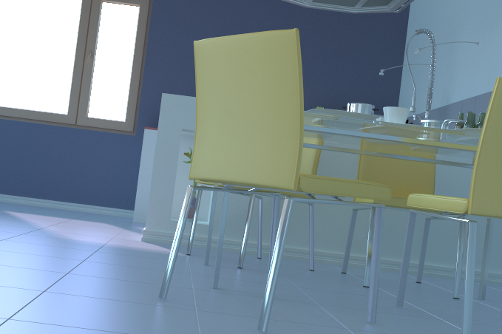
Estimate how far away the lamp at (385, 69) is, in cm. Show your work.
Endpoints: (378, 74), (430, 63)
Real span ≈ 40.2 cm
Span in pixels = √((430 − 378)² + (74 − 63)²) = 53 px
Focal length ≈ 660 px
Distance = focal length × real span / span in pixels = 660 × 40.2 / 53 = 500.6 cm
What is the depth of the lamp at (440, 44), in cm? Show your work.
Endpoints: (415, 51), (479, 41)
Real span ≈ 41.9 cm
Span in pixels = √((479 − 415)² + (51 − 41)²) = 65 px
Distance = focal length × real span / span in pixels = 660 × 41.9 / 65 = 425.4 cm
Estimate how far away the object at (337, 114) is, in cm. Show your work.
Endpoints: (304, 114), (379, 116)
Real span ≈ 25.3 cm
Span in pixels = √((379 − 304)² + (116 − 114)²) = 75 px
Distance = focal length × real span / span in pixels = 660 × 25.3 / 75 = 222.6 cm
